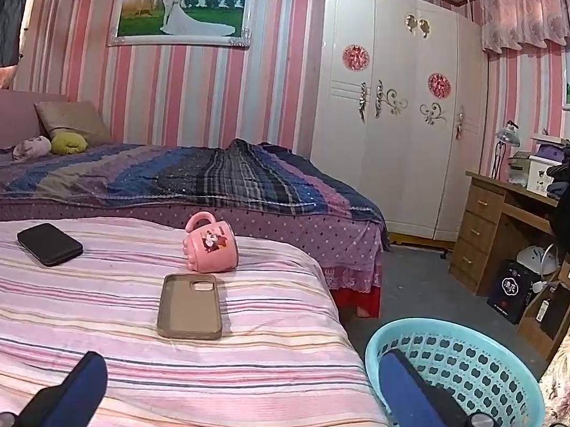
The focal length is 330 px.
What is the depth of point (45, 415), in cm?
6.7
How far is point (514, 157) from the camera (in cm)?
170.2
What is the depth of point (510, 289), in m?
1.45
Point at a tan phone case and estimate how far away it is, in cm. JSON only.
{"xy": [191, 306], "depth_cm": 42.2}
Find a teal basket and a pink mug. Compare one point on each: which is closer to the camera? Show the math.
Teal basket: at (456, 380), depth ≈ 40.2 cm
Pink mug: at (212, 251), depth ≈ 49.5 cm
Compare the depths: 40.2 < 49.5
Closer to the camera: teal basket
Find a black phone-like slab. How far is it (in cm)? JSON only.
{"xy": [48, 244], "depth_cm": 52.1}
